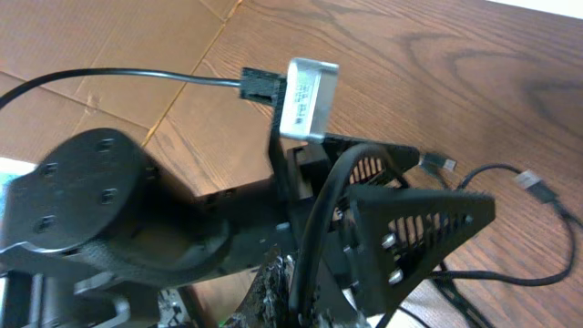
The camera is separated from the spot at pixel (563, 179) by 33.7 cm.
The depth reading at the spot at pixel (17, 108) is 66.0 cm.
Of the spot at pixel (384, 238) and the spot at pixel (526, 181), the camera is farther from the spot at pixel (526, 181).
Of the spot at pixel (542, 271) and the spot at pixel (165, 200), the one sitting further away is the spot at pixel (542, 271).
